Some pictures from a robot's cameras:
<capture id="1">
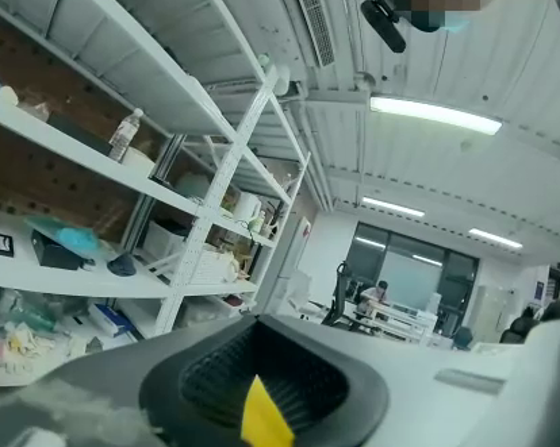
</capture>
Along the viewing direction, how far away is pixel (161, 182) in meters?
0.82 m

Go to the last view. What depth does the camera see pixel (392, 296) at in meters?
4.78 m

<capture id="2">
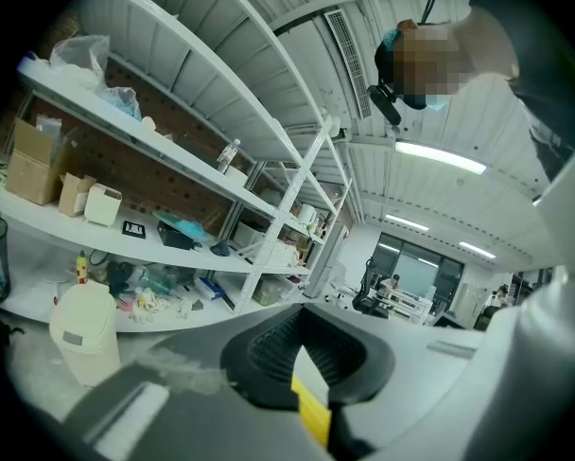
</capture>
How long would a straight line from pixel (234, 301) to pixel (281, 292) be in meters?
0.48 m

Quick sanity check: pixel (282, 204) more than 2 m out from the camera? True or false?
False

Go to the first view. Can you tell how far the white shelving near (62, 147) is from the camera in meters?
0.34 m

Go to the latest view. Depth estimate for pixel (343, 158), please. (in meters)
2.22 m

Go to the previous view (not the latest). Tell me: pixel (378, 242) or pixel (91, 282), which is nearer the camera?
Pixel (91, 282)

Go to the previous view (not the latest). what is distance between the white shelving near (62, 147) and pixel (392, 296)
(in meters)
5.95 m

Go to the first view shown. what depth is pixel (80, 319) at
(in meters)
0.71 m

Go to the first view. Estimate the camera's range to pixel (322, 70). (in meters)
1.88 m

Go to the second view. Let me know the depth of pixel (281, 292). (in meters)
1.41 m

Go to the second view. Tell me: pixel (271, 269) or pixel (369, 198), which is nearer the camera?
Pixel (271, 269)

